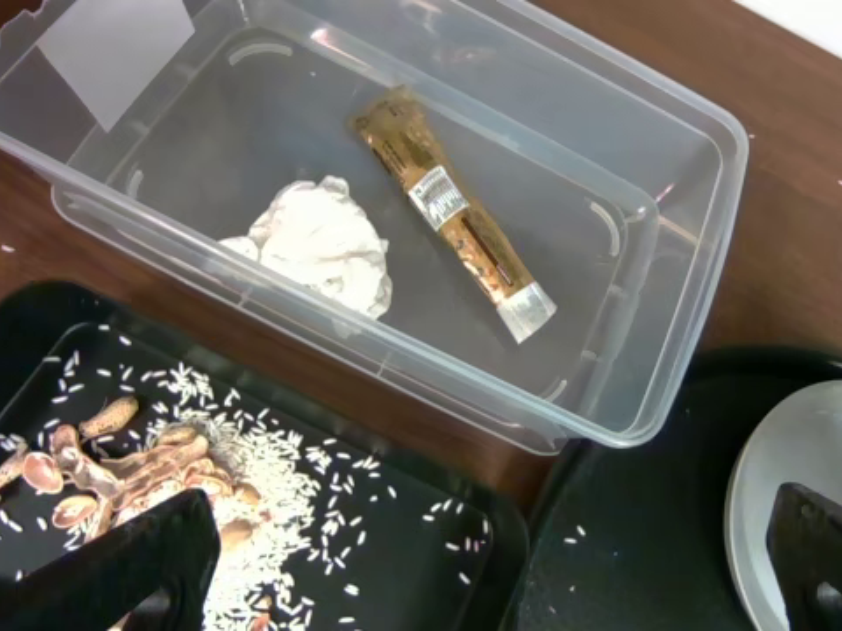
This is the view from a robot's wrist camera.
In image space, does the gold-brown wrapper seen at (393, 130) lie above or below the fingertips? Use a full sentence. The gold-brown wrapper seen at (393, 130) appears above the fingertips in the image.
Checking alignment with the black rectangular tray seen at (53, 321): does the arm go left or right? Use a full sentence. To grasp the black rectangular tray seen at (53, 321), the jaws have to slide left.
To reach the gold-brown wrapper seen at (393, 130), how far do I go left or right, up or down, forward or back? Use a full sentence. The end effector reaches the gold-brown wrapper with its fingertips after moving 6.2 cm left, 2.3 cm up and 28.2 cm forward.
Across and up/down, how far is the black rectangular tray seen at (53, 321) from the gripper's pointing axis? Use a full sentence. The alignment correction needed for the black rectangular tray seen at (53, 321) in the end effector's frame is 22.3 cm left and 5.5 cm down.
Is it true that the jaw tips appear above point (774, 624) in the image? Yes.
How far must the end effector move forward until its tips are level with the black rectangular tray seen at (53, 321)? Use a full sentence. The axial distance from the jaws to the black rectangular tray seen at (53, 321) is 18.3 cm.
